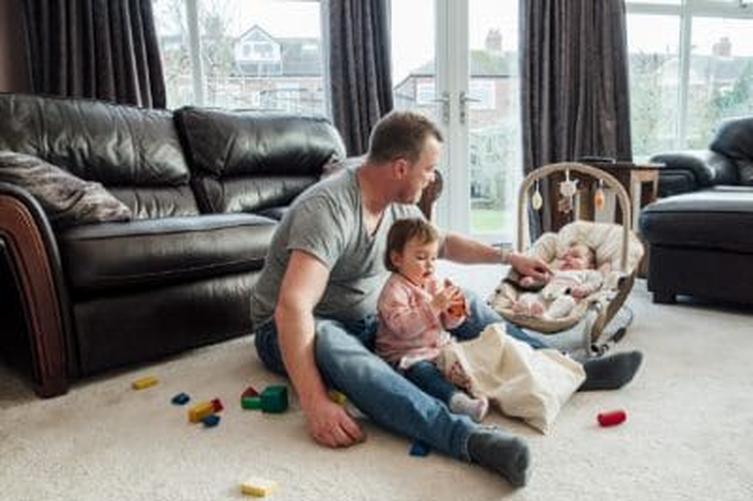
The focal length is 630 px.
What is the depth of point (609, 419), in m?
1.584
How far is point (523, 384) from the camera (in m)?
1.675
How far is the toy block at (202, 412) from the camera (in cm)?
167.4
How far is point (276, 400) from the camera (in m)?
1.706
